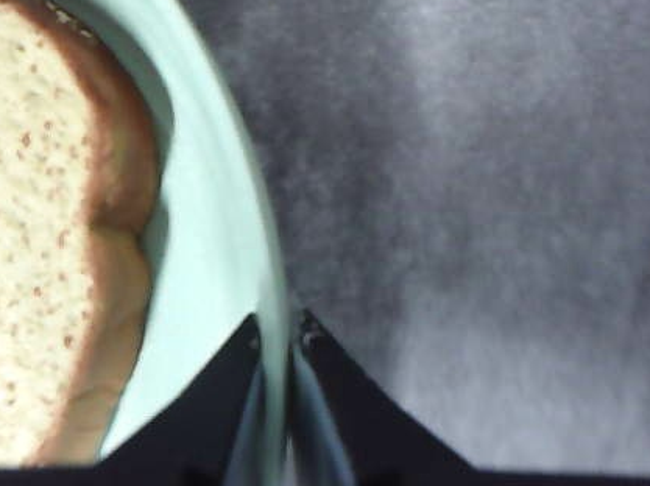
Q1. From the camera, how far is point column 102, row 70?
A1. 141 mm

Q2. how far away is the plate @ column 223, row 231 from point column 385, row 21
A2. 53 mm

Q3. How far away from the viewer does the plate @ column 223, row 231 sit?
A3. 142 mm

